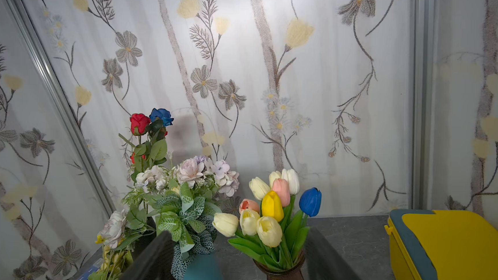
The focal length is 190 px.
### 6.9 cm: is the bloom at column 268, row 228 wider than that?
No.

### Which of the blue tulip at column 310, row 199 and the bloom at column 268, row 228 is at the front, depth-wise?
bloom

